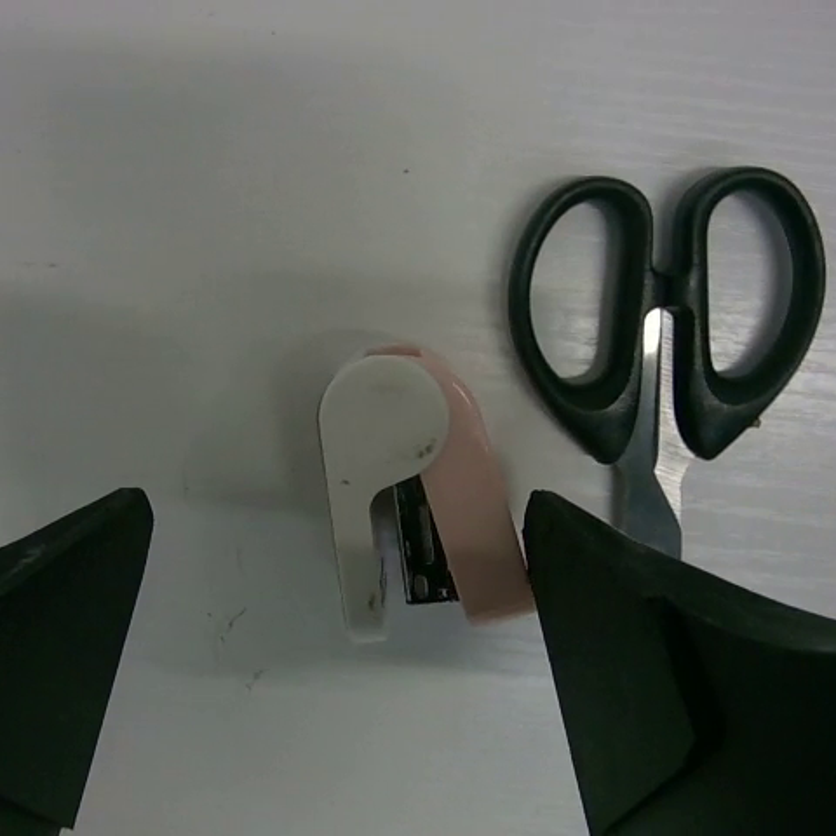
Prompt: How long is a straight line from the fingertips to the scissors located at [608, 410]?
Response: 2.5in.

